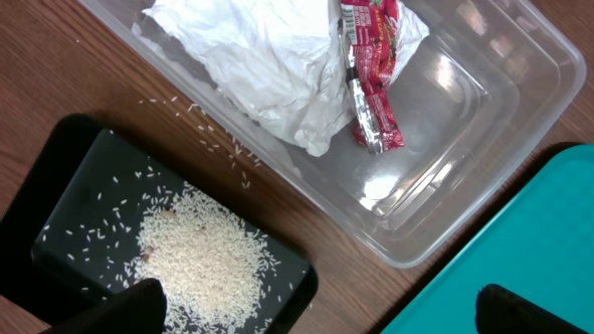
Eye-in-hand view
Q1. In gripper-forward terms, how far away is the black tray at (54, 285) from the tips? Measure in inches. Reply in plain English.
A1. The remaining forward travel before the fingers are even with the black tray at (54, 285) is 6.9 in.

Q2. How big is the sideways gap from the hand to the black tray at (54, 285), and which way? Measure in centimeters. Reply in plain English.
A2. To line the gripper up with the black tray at (54, 285), it needs to move 27.1 cm left.

